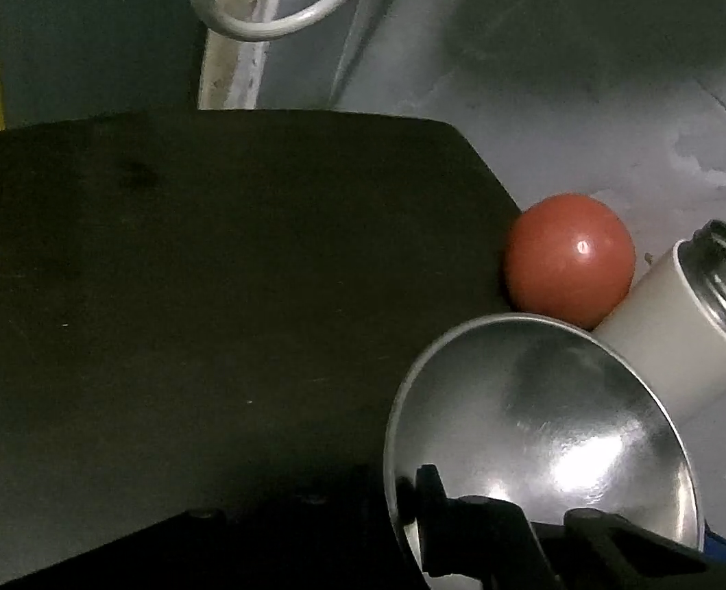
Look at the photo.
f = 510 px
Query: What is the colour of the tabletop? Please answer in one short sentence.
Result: The tabletop is a very dark, nearly black colour.
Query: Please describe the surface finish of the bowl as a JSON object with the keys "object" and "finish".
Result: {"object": "bowl", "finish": "smooth and shiny"}
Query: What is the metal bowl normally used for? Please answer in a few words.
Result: Holding or mixing food
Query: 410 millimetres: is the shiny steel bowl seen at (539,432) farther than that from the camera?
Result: Nope.
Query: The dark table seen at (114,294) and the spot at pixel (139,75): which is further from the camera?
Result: The spot at pixel (139,75).
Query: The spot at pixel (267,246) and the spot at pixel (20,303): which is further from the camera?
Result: The spot at pixel (267,246).
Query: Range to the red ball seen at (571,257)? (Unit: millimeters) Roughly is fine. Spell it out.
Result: Two hundred twenty-three millimetres.
